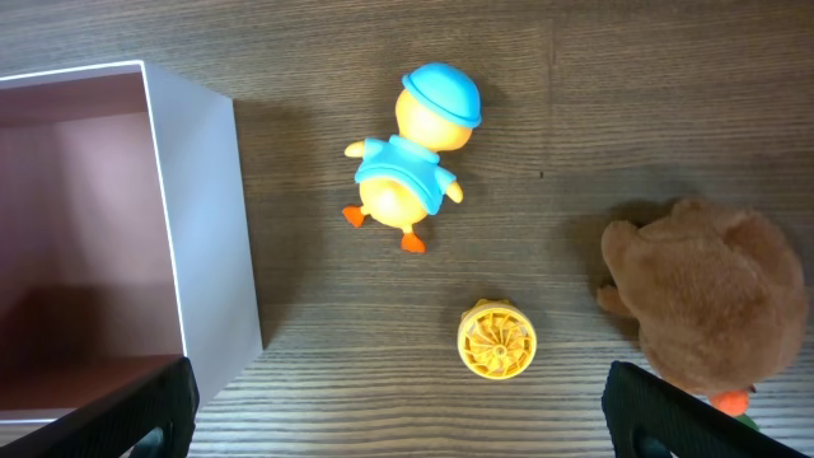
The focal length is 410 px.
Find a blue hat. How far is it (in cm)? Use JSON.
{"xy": [439, 84], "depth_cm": 23.9}
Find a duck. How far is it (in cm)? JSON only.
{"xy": [405, 183], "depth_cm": 24.2}
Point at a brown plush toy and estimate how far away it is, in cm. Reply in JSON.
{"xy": [705, 267], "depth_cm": 20.4}
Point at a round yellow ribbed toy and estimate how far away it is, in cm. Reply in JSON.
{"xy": [496, 330], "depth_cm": 27.0}
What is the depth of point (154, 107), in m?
0.211
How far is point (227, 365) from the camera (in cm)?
26.1
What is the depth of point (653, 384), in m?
0.079
